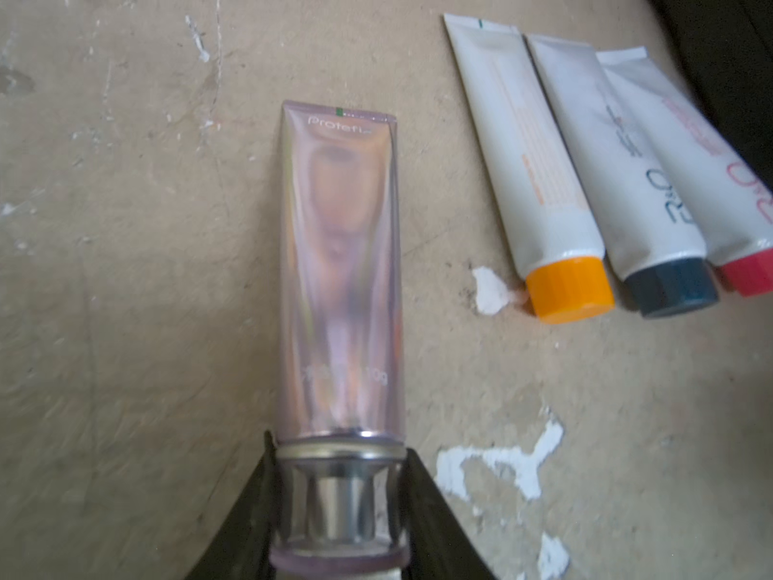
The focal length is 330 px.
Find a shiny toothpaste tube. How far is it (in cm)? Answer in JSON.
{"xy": [653, 240], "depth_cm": 14.5}
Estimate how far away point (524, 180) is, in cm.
14.3
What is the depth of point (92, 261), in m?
0.115
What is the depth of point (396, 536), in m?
0.065
